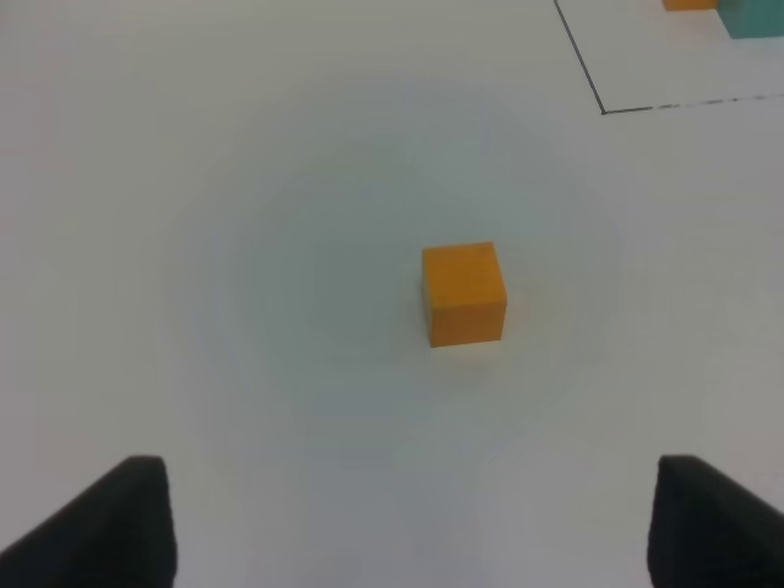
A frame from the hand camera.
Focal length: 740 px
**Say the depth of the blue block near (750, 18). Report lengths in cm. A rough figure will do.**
56

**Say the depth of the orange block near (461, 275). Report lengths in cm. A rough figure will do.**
39

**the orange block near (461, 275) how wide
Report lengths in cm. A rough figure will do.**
4

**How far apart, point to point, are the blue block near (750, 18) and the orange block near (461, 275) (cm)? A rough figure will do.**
35

